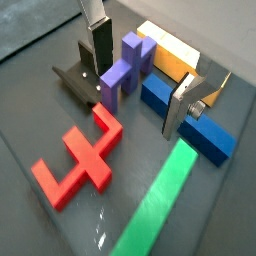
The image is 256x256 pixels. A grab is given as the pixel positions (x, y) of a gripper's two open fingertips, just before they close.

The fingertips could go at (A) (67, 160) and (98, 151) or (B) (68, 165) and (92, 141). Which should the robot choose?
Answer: B

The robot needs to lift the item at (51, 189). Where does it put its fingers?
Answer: [[70, 170], [94, 142]]

